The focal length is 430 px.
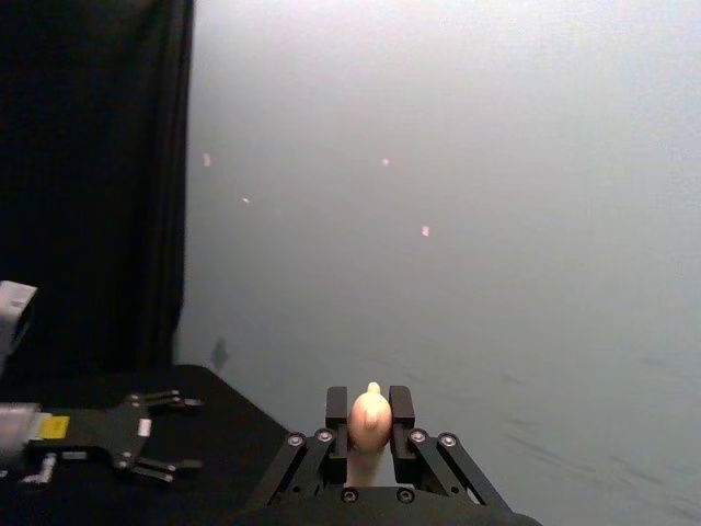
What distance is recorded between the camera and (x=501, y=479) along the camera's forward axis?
0.451 m

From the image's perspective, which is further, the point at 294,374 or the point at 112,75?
the point at 112,75

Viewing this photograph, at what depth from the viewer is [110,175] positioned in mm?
941

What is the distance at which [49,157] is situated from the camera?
86.2 centimetres

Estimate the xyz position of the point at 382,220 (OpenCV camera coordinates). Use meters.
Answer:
(0.045, -0.056, 0.574)

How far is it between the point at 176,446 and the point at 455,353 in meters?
0.432

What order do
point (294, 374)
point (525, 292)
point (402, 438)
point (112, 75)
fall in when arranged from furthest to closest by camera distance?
1. point (112, 75)
2. point (294, 374)
3. point (525, 292)
4. point (402, 438)

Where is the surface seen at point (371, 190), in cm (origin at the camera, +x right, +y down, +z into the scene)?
(3.2, -9.9, 58.7)

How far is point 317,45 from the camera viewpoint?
2.205 feet

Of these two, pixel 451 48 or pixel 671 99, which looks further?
pixel 451 48

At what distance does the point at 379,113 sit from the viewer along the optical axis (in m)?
0.578

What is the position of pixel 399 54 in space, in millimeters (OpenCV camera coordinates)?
(65, -269, 553)

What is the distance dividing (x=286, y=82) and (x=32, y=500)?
0.676m

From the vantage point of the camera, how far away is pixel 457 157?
492 mm

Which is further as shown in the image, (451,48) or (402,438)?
(451,48)

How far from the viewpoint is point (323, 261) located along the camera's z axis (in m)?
0.659

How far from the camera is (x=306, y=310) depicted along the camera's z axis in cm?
69.0

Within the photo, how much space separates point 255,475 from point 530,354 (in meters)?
0.398

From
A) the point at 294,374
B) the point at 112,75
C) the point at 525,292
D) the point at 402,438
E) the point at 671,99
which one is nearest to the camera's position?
the point at 402,438

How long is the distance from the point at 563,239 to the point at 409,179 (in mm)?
203

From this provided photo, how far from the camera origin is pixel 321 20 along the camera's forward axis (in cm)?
66.6

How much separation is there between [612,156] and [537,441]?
27.9 cm

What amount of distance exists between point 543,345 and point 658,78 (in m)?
0.251
